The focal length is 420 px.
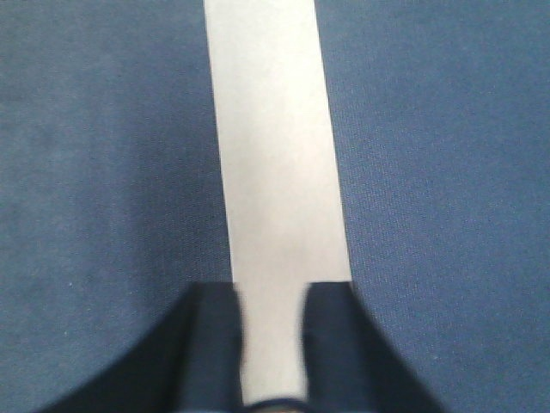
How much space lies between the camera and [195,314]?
9.3cm

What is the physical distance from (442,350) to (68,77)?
36.6 centimetres

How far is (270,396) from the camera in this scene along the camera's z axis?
0.167 metres

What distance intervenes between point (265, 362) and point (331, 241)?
5.6 centimetres

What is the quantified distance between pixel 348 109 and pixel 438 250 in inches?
5.24

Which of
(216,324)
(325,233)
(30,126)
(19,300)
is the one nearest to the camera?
(216,324)

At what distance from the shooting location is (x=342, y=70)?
35.8cm

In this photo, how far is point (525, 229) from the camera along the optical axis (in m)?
0.336

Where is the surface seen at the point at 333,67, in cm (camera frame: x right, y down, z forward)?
(5.8, -10.0, 35.8)

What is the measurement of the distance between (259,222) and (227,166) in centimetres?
2.9

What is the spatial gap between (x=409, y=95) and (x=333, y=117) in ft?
0.322

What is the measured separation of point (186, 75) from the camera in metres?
0.358

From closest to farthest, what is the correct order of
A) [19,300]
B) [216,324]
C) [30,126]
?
[216,324] < [19,300] < [30,126]

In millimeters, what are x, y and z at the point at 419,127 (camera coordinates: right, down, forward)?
(128, -49, 351)

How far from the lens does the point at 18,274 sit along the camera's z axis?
1.078ft

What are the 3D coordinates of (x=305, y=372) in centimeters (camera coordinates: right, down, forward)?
(0.8, 3.7, 8.6)

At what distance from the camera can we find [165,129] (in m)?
0.349

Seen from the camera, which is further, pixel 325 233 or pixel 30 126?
pixel 30 126

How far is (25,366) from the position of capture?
12.47 inches

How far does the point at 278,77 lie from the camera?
0.196 meters

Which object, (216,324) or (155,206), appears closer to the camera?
(216,324)

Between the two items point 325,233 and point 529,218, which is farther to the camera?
point 529,218

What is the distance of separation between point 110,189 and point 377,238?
0.215 metres
